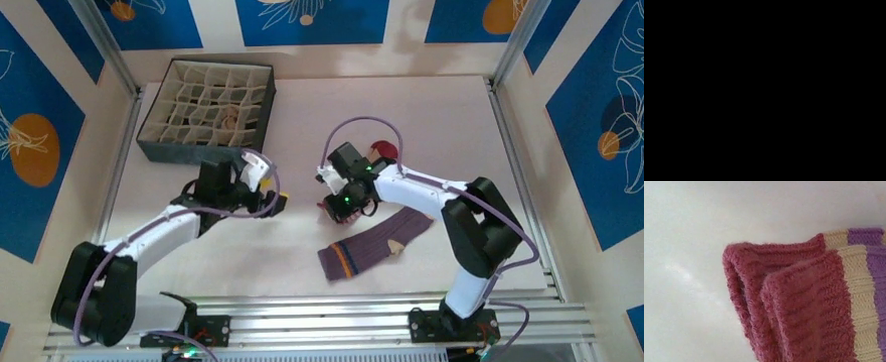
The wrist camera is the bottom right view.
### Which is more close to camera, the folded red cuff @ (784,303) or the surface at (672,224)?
the folded red cuff @ (784,303)

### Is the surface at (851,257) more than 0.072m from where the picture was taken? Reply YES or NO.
YES

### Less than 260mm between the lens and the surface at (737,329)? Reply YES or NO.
YES

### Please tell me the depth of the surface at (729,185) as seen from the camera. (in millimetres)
135mm

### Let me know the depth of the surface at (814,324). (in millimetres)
91mm

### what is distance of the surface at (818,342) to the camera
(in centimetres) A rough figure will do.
9cm

